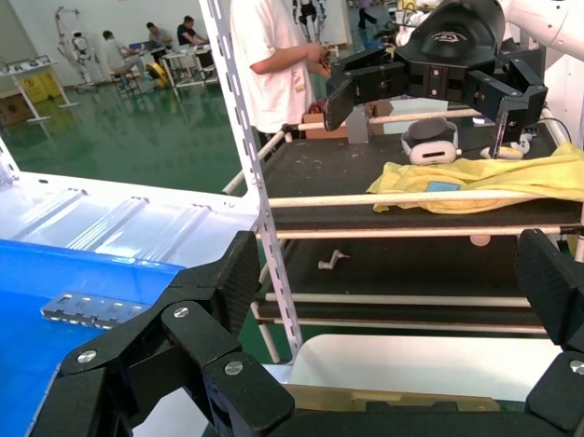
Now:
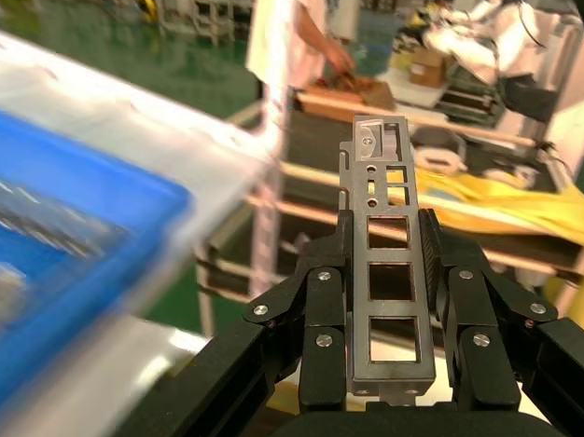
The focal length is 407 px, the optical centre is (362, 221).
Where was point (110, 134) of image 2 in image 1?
[134, 228]
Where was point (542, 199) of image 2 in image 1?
[533, 166]
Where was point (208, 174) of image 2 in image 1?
[209, 240]
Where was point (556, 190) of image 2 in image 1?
[554, 149]
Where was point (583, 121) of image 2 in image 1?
[574, 69]
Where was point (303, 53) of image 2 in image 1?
[291, 86]
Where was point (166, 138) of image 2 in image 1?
[175, 218]
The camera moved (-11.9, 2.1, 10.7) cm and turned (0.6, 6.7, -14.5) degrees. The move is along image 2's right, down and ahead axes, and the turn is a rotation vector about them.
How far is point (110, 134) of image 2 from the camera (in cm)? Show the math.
In image 1: (134, 228)
Lens distortion: small
Without the rotation = (134, 228) rotated by (-0.6, -6.7, 14.5) degrees = (73, 165)
Disparity in x = 73 - 110 = -37 px
Pixels from centre = 73 - 362 = -289 px
Depth = (focal length · move right - pixels from centre · move ahead) / disparity = (407 · (-11.9) - (-289) · 10.7) / (-37) = (-4843.3 - (-3092.3)) / (-37) = -1751 / (-37) = 47.3 cm
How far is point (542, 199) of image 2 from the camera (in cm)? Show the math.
In image 1: (533, 166)
Lens distortion: small
Without the rotation = (533, 166) rotated by (-0.6, -6.7, 14.5) degrees = (487, 209)
Disparity in x = 487 - 542 = -55 px
Pixels from centre = 487 - 362 = 125 px
Depth = (focal length · move right - pixels from centre · move ahead) / disparity = (407 · (-11.9) - 125 · 10.7) / (-55) = (-4843.3 - 1337.5) / (-55) = -6180.8 / (-55) = 112.4 cm
